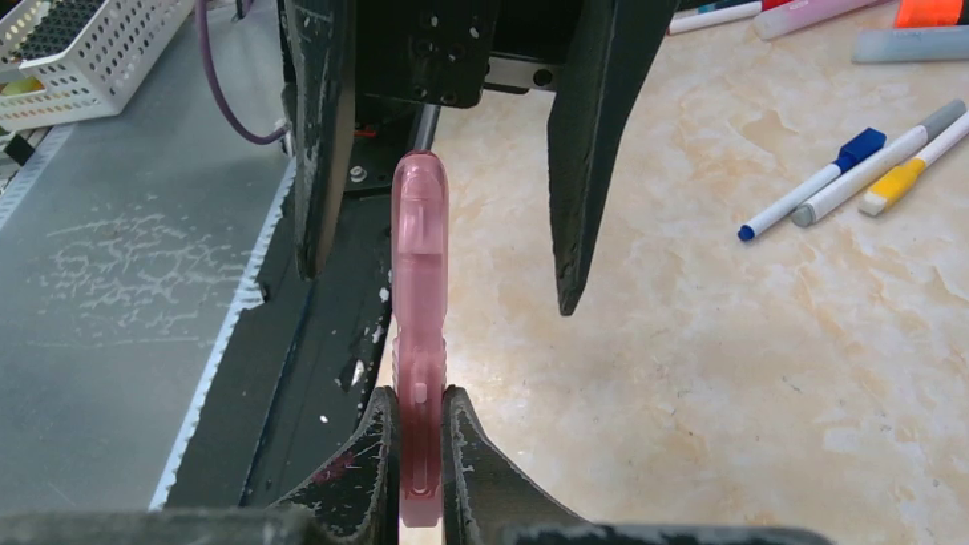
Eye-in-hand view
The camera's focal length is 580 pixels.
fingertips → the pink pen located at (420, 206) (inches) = 2.0
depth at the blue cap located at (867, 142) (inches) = 13.2
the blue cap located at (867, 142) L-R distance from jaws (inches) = right: 10.0
